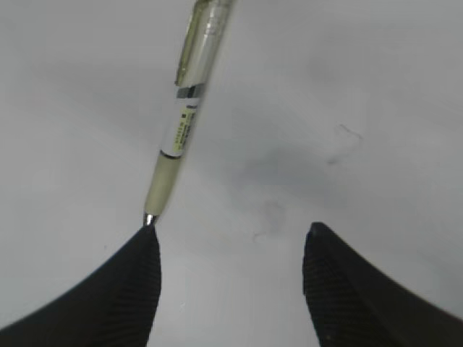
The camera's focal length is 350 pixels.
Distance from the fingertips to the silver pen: 0.099 m.
